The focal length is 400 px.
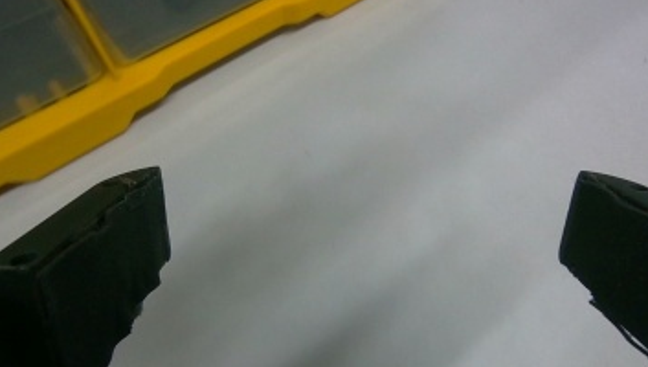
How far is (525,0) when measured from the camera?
26.9 centimetres

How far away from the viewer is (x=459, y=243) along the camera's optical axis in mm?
185

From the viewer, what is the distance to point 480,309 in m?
0.17

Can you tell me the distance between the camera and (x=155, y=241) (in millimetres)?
83

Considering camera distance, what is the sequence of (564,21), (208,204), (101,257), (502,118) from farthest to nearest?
(564,21), (502,118), (208,204), (101,257)

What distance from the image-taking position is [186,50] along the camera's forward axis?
207mm

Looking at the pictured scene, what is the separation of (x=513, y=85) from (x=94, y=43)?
221 mm

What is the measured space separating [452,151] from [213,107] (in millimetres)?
131

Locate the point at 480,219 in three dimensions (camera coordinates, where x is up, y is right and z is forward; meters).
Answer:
(-0.017, 0.075, 0.191)

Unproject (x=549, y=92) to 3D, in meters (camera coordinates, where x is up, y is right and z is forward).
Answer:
(0.053, 0.132, 0.230)

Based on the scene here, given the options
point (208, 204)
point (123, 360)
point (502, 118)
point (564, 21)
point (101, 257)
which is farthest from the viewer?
point (564, 21)

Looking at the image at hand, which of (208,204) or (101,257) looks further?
(208,204)

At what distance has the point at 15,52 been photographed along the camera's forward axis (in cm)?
15.9

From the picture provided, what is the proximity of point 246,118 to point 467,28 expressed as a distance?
0.508 feet

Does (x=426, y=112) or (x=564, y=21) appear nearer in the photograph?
(x=426, y=112)

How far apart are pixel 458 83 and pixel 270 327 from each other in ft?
0.55

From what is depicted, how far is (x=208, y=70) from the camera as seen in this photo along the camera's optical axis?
0.757 feet

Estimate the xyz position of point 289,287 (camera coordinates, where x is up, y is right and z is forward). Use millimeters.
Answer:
(-44, -15, 173)

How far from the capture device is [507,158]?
0.680 feet

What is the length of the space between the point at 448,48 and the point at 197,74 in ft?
0.50

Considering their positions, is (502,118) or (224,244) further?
(502,118)

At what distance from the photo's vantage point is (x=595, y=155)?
21.0cm
